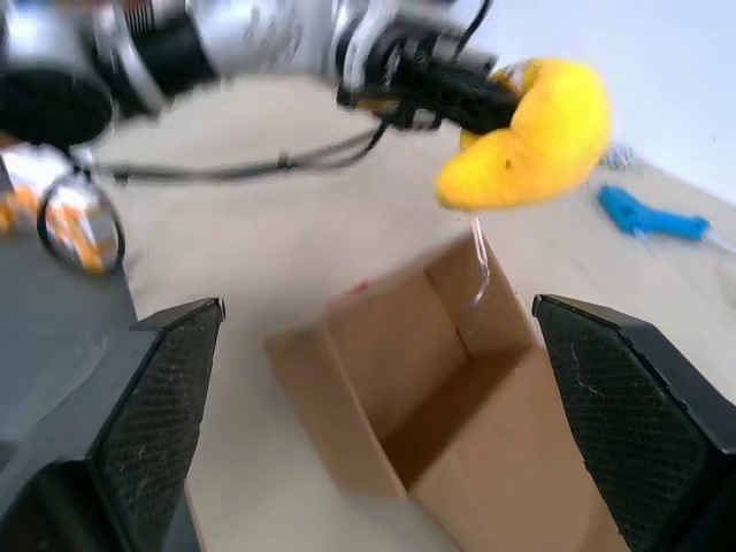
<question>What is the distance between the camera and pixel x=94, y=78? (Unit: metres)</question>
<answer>0.245 metres</answer>
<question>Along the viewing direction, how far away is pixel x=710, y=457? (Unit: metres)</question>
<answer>0.056 metres</answer>
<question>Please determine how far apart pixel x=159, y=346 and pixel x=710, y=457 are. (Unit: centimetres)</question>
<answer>7.7 centimetres</answer>
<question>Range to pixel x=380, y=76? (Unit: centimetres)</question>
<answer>24.7 centimetres</answer>
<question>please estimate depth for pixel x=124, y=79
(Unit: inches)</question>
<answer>10.0 inches</answer>
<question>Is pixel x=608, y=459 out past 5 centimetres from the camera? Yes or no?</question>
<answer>yes</answer>
